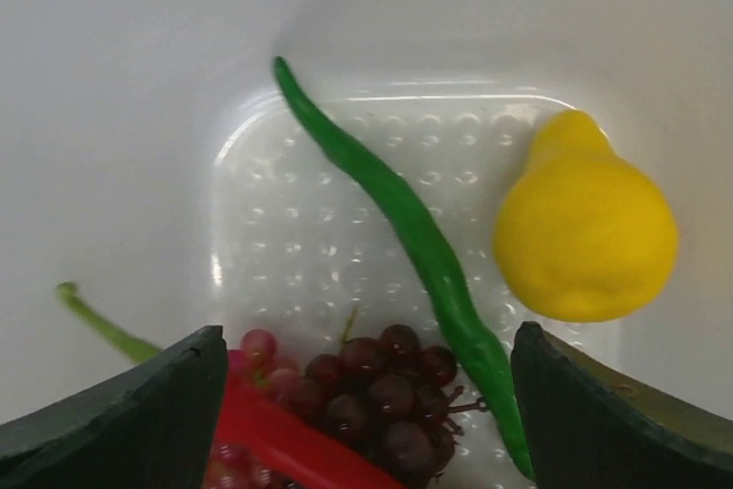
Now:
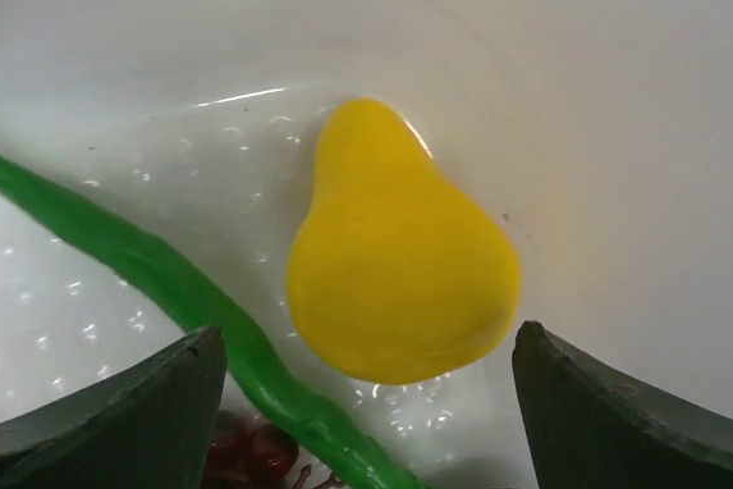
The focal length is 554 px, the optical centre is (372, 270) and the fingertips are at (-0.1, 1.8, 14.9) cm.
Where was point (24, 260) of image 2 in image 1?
[303, 185]
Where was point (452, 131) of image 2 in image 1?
[636, 145]
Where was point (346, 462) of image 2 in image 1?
[498, 384]
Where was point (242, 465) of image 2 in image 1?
[414, 367]
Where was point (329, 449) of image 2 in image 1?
[486, 371]
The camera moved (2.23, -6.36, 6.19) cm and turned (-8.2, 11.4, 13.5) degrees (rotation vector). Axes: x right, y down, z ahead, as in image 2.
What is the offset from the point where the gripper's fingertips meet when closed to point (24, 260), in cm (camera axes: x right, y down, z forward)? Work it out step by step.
In image 1: (303, 185)
Lens distortion: small
Without the rotation = (303, 185) rotated by (8.2, -11.4, -13.5) degrees = (154, 129)
Parallax in y = 129 − 260 = -131 px
Pixels from centre = 129 − 270 = -141 px
Depth = (focal length × move down − pixels from centre × move ahead) / parallax = (554 × (-6.36) − (-141) × 6.19) / (-131) = (-3523.44 − (-872.79)) / (-131) = -2650.65 / (-131) = 20.2 cm
Right of the camera = (x − centre x) × depth / focal length = (24 − 372) × 20.2 / 554 = -12.7 cm
Down from the camera = (y − centre y) × depth / focal length = (260 − 270) × 20.2 / 554 = -0.4 cm
From the fingertips = (right, down, depth) − fingertips = (-12.7, -0.4, 20.2) − (-0.1, 1.8, 14.9) = (-12.6, -2.2, 5.3) cm
Is that point where the fingertips would close? no
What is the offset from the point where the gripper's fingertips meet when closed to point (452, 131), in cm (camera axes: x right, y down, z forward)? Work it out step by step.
In image 1: (636, 145)
Lens distortion: small
Without the rotation = (636, 145) rotated by (8.2, -11.4, -13.5) degrees = (477, 25)
Parallax in y = 25 − 131 = -106 px
Pixels from centre = 25 − 270 = -245 px
Depth = (focal length × move down − pixels from centre × move ahead) / parallax = (554 × (-6.36) − (-245) × 6.19) / (-106) = (-3523.44 − (-1516.55)) / (-106) = -2006.89 / (-106) = 18.9 cm
Right of the camera = (x − centre x) × depth / focal length = (452 − 372) × 18.9 / 554 = 2.7 cm
Down from the camera = (y − centre y) × depth / focal length = (131 − 270) × 18.9 / 554 = -4.7 cm
From the fingertips = (right, down, depth) − fingertips = (2.7, -4.7, 18.9) − (-0.1, 1.8, 14.9) = (2.8, -6.5, 4.0) cm
Is that point where the fingertips would close? no
